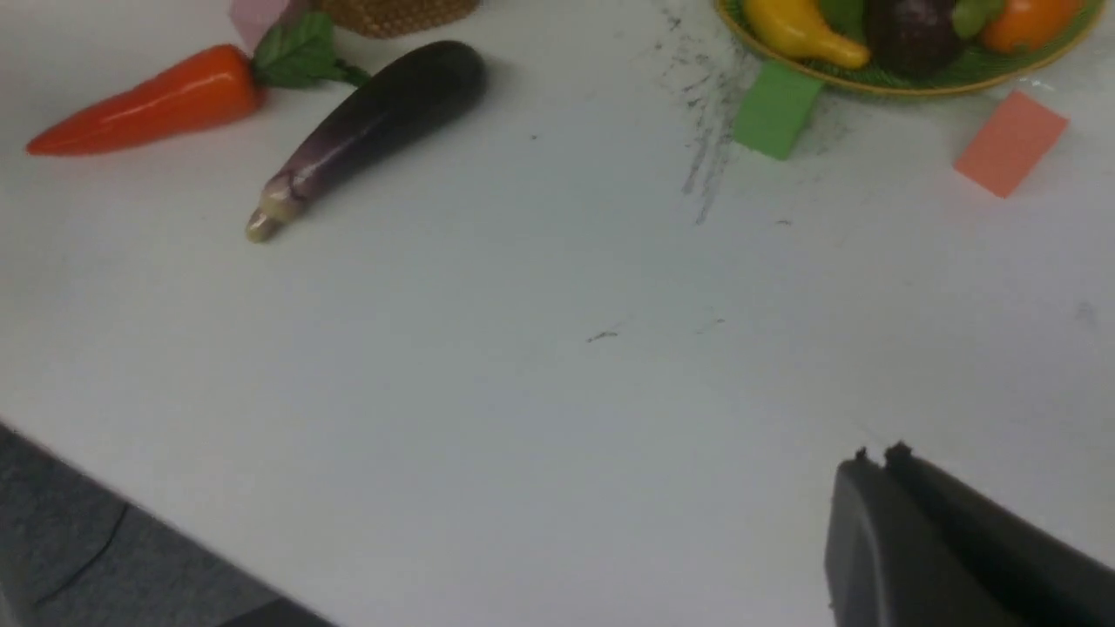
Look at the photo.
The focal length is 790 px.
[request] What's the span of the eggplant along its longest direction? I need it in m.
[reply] roughly 0.160 m
